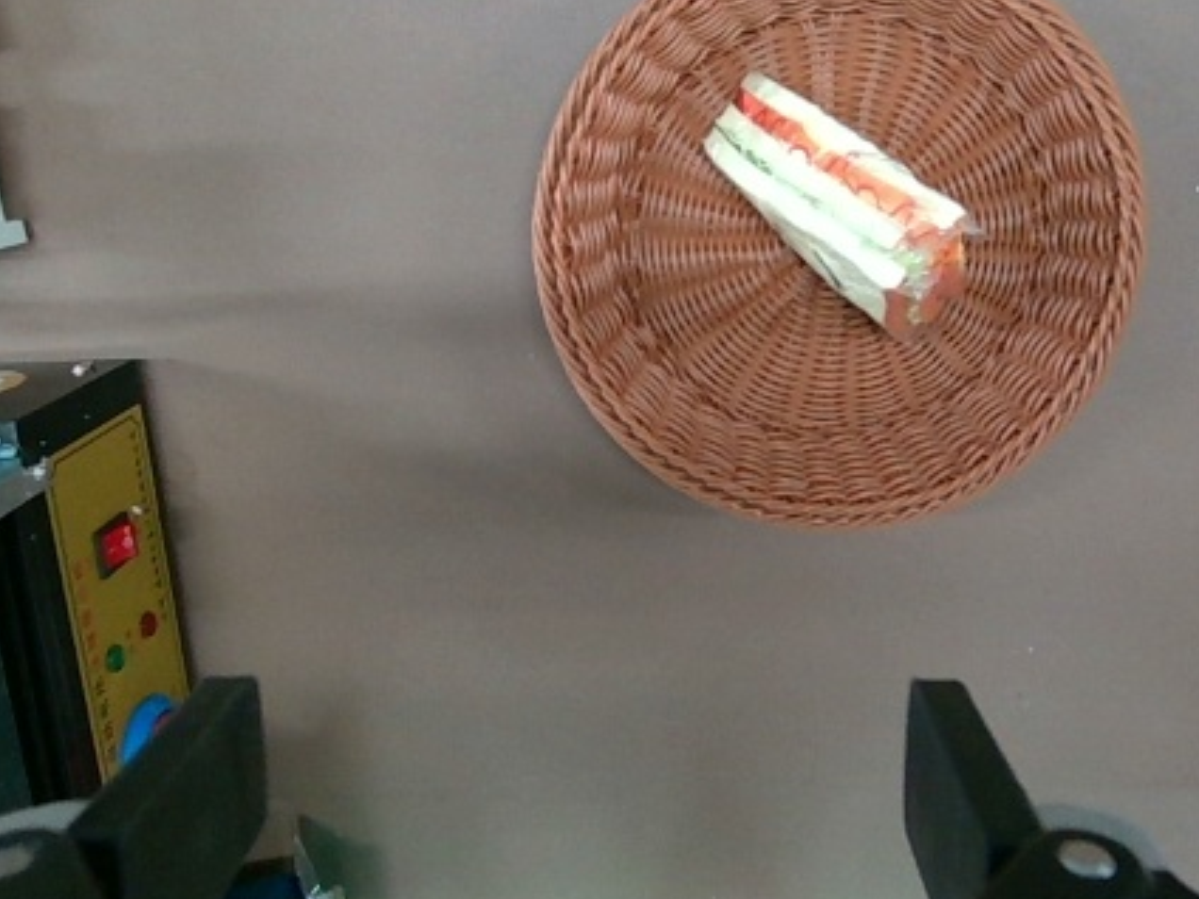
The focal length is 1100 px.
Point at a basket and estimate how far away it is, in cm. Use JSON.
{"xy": [739, 380], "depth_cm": 58.9}
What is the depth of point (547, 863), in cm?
68.0
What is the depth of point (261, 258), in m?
0.60
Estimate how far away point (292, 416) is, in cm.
61.8
